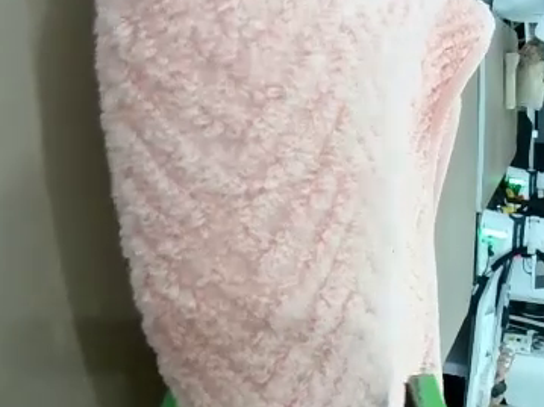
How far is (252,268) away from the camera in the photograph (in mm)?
109

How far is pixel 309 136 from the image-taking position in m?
0.108

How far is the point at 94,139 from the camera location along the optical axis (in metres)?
0.139

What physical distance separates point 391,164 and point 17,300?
9.2 cm

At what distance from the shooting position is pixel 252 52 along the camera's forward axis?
0.101 meters

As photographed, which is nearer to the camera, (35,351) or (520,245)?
(35,351)

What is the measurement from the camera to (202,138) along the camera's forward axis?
0.339 feet

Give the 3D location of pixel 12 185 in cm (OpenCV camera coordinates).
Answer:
(-6.0, -0.5, 11.7)

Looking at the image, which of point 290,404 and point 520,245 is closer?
point 290,404

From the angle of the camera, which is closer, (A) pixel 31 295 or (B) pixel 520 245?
(A) pixel 31 295

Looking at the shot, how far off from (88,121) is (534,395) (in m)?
4.590

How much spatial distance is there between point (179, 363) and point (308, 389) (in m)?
0.029

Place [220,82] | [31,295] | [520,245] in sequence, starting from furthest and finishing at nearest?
[520,245] → [31,295] → [220,82]

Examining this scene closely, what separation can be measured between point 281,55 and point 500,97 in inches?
71.66

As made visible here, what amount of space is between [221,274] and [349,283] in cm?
2.7

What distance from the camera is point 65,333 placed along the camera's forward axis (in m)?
0.132

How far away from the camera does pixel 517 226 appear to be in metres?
1.598

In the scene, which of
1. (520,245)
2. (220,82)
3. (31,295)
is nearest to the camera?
(220,82)

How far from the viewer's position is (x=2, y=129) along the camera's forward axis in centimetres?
11.4

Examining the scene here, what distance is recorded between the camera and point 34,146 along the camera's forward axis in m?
0.122

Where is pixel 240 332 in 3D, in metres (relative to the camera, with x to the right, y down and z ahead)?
(-0.007, 0.026, 0.111)

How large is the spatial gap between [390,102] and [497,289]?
1966 millimetres

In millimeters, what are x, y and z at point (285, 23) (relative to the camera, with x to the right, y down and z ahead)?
(2, -35, 102)
